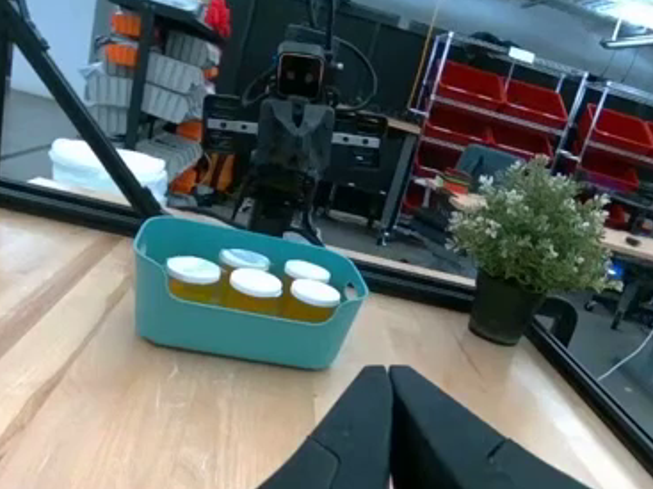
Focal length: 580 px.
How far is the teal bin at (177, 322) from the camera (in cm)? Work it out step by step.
True span ≈ 18.4 cm
Edge pixels: (135, 274), (355, 318)
Span in pixels = sqrt((355 - 135)^2 + (318 - 274)^2) = 224 px
Distance from the camera = focal length * true span / span in pixels = 580 * 18.4 / 224 = 47.6 cm
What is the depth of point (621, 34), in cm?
471.2
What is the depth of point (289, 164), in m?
0.541
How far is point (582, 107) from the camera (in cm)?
444.4
